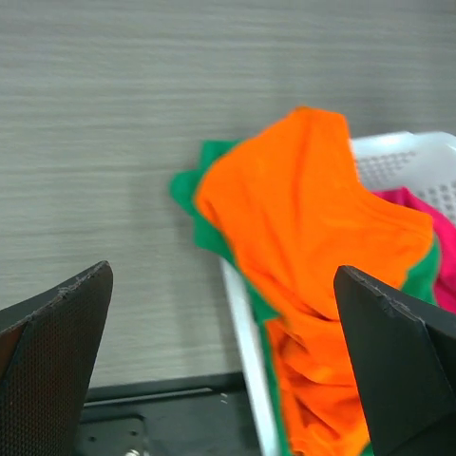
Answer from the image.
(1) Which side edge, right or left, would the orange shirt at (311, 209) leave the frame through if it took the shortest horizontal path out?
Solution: right
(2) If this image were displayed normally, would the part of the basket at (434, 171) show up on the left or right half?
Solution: right
